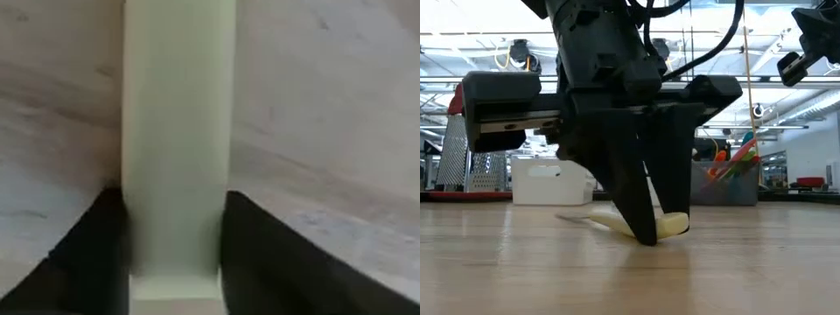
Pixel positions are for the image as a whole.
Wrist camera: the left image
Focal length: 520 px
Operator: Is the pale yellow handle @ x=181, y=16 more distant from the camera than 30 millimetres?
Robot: yep
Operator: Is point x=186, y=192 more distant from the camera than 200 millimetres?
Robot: nope
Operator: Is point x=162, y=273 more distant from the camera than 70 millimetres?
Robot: yep
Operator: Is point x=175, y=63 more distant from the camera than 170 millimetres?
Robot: nope
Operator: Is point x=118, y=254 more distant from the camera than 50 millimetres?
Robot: yep
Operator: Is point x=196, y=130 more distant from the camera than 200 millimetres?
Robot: nope
